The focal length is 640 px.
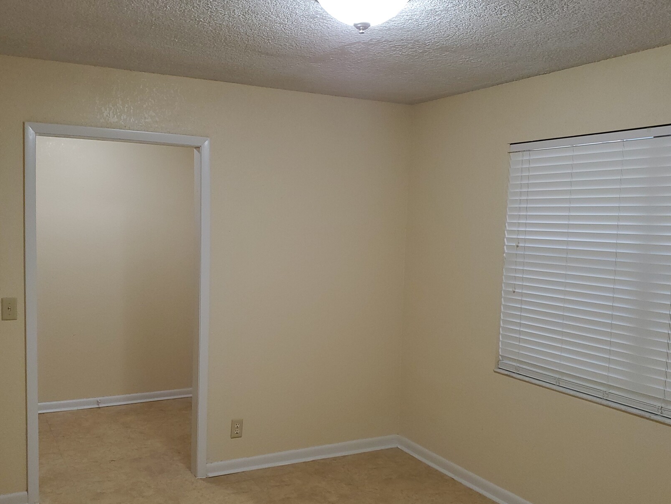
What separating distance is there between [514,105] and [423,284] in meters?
1.35

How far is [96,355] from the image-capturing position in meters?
5.25

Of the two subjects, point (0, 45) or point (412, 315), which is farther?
point (412, 315)

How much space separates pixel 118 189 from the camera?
5.26 metres

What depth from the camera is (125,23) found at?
106 inches

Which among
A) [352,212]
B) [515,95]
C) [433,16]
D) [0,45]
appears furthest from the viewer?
[352,212]

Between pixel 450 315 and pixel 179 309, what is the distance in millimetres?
2601

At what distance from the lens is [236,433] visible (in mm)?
4034

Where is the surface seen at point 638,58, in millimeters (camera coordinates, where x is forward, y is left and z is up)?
(3033, -1405, 893)

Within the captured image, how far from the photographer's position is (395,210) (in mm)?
4550

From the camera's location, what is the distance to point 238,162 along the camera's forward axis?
395 centimetres

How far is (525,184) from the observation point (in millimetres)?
3627

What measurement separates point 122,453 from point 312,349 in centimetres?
148

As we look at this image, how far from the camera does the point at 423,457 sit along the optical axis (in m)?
4.38

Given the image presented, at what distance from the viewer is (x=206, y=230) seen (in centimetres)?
387

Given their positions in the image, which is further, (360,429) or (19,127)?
(360,429)

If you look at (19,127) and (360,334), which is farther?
(360,334)

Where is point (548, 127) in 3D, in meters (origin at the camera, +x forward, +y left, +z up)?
(3.49, -1.14, 0.67)

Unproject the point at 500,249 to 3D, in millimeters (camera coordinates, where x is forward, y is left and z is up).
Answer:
(3782, -972, 14)

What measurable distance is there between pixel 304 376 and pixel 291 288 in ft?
2.01

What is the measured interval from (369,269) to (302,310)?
0.58 meters

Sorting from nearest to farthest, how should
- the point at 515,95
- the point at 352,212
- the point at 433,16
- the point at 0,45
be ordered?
the point at 433,16 → the point at 0,45 → the point at 515,95 → the point at 352,212

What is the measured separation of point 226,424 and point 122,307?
73.0 inches
